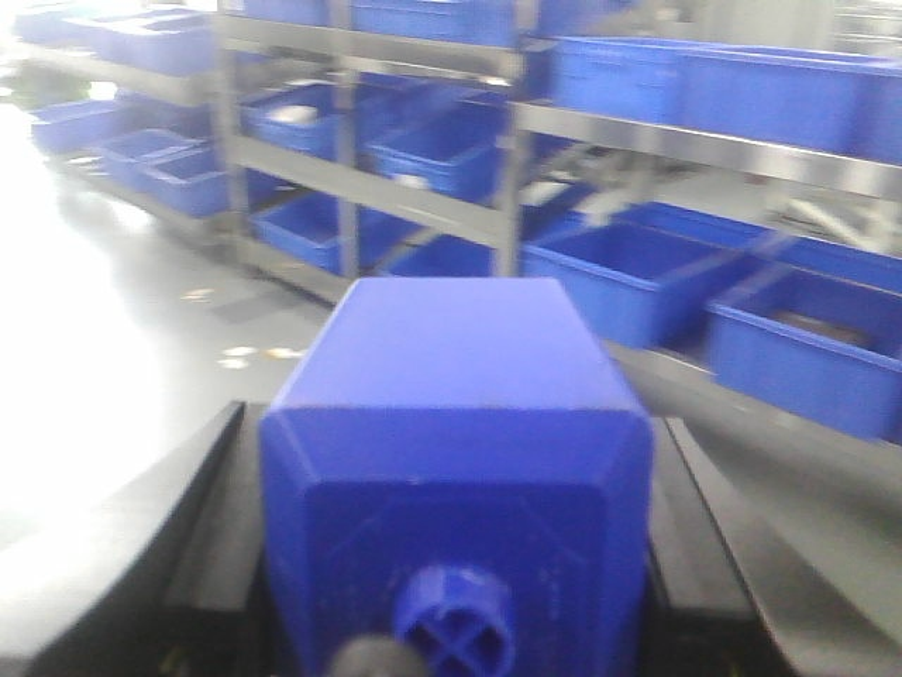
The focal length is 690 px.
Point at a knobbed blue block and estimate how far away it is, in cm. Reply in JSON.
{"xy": [451, 478], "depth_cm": 7.2}
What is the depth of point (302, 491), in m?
0.07
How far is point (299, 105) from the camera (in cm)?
234.0
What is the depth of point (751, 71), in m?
1.31
